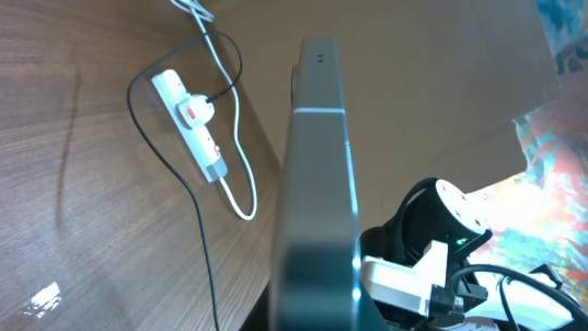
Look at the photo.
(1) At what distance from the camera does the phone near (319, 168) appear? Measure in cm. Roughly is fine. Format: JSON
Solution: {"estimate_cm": 7}
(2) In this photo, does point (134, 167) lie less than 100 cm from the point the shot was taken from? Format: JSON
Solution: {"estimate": true}
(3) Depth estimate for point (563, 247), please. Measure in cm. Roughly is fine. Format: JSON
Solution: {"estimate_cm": 239}
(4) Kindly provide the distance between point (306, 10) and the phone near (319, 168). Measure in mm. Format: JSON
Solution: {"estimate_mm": 928}
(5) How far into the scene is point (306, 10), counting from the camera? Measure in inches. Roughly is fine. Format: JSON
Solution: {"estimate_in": 36}
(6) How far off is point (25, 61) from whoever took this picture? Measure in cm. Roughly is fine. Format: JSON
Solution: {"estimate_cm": 38}
